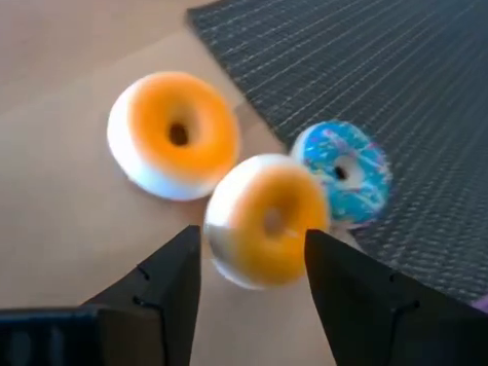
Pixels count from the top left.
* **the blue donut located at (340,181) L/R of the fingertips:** right
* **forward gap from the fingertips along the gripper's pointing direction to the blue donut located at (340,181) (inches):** 2.0
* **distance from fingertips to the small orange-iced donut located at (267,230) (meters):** 0.006
